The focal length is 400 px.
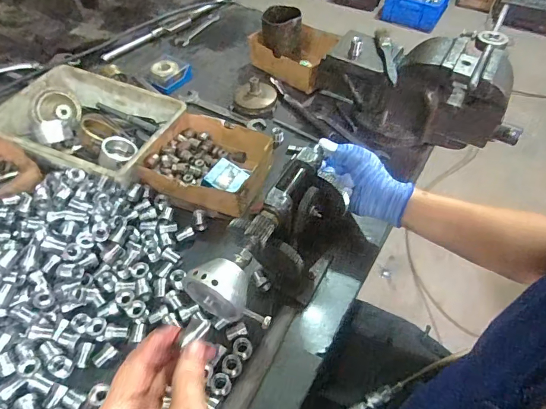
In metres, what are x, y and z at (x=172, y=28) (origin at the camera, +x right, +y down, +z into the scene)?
(-0.220, -0.391, 0.907)

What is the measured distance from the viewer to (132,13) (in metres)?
0.996

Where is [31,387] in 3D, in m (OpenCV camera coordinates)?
(-0.243, 0.186, 0.424)

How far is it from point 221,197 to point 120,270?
15.5 cm

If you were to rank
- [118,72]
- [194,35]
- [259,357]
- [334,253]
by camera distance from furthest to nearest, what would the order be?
[194,35] → [118,72] → [334,253] → [259,357]

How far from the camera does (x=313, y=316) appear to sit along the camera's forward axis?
18.81 inches

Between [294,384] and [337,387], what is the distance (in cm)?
15.3

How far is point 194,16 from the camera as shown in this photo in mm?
937

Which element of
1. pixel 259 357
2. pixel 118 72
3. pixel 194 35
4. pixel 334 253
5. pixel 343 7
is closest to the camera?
pixel 259 357

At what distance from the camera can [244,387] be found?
42.1cm

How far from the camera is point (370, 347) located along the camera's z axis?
22.71 inches

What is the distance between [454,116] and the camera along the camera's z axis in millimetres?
628

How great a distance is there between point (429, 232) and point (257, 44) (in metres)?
0.507

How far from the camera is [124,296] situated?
1.585ft

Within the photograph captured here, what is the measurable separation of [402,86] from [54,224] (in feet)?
1.726

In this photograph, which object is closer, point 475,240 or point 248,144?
point 475,240

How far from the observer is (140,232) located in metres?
0.552

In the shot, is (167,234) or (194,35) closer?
(167,234)

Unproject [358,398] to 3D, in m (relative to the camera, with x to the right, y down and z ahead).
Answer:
(0.117, 0.265, 0.541)

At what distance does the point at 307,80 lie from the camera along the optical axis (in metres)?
0.751

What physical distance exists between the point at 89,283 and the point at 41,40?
0.653 m

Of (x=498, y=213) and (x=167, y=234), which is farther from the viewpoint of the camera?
(x=167, y=234)

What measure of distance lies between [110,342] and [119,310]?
0.116 feet
